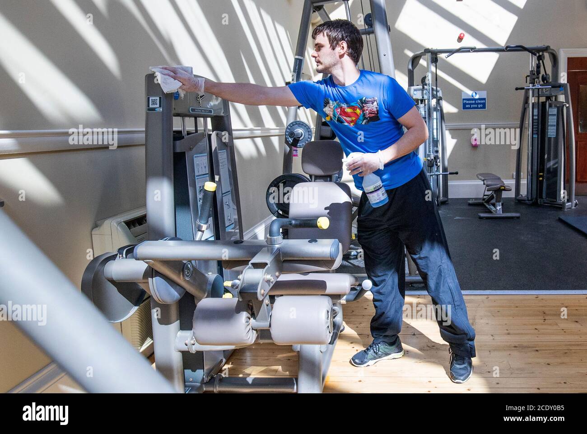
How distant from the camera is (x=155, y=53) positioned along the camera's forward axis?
270cm

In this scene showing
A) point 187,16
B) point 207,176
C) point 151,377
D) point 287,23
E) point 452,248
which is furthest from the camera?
point 287,23

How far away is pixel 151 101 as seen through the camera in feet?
6.08

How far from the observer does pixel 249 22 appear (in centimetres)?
439

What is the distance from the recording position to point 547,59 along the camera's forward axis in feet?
23.7

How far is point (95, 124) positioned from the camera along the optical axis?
85.8 inches

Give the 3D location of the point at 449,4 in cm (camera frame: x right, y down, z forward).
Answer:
(224, -304, 721)

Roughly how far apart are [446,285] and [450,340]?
0.86 feet

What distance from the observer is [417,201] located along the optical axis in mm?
2129

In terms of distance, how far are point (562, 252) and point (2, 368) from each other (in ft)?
13.6

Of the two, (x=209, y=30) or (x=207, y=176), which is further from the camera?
(x=209, y=30)

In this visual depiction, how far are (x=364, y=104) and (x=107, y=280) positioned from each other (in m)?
1.18

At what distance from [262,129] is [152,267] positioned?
10.6 ft

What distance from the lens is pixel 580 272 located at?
365 centimetres

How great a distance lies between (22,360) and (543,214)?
5735 mm

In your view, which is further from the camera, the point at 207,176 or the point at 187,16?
the point at 187,16

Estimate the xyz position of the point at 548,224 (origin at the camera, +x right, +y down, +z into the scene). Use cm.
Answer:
(273, 7, 539)

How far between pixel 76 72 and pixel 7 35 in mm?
372

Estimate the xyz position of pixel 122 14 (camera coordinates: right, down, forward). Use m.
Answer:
(-0.81, -0.95, 2.37)

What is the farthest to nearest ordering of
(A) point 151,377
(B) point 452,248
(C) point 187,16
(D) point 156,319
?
(B) point 452,248 > (C) point 187,16 > (D) point 156,319 > (A) point 151,377

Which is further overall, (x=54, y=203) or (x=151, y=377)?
(x=54, y=203)

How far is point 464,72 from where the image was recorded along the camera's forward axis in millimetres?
7281
